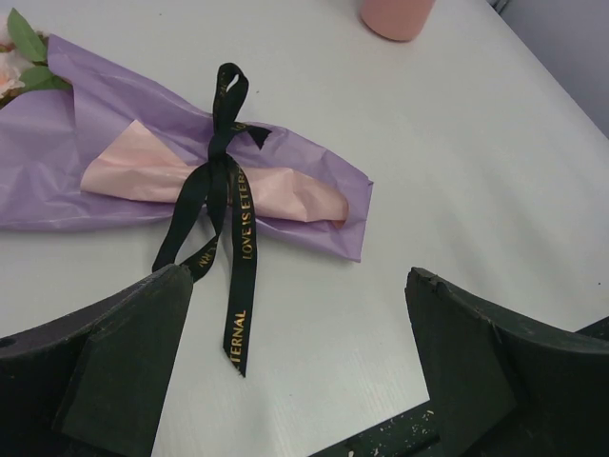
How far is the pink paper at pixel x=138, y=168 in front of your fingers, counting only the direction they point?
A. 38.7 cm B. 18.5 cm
B
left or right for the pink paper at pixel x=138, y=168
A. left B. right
A
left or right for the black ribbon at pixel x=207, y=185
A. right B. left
B
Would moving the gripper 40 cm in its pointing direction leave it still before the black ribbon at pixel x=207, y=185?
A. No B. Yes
A
